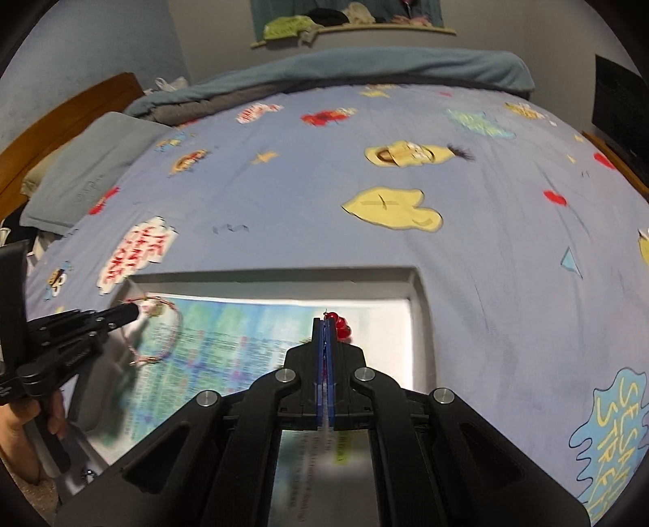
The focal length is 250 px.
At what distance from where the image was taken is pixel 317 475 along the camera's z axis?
0.349ft

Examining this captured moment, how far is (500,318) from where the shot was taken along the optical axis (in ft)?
0.466

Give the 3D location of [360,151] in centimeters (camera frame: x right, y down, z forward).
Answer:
(5.9, -17.1, 34.4)

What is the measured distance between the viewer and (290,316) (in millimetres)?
183

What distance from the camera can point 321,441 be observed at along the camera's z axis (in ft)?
0.398

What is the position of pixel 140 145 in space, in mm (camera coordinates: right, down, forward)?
(-718, -475, 708)

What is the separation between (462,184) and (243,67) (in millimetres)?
2177

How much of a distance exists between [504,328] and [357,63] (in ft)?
3.122

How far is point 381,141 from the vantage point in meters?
0.359

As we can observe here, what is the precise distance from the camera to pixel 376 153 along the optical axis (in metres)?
0.332

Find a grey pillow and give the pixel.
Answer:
(89,170)

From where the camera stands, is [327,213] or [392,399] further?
[327,213]

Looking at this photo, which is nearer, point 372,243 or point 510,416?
point 510,416

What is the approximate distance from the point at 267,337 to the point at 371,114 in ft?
1.647

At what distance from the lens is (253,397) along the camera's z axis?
69 millimetres

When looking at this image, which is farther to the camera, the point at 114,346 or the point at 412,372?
the point at 114,346

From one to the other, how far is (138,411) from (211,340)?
0.341ft

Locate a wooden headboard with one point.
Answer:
[61,118]

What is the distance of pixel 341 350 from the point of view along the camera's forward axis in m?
0.097
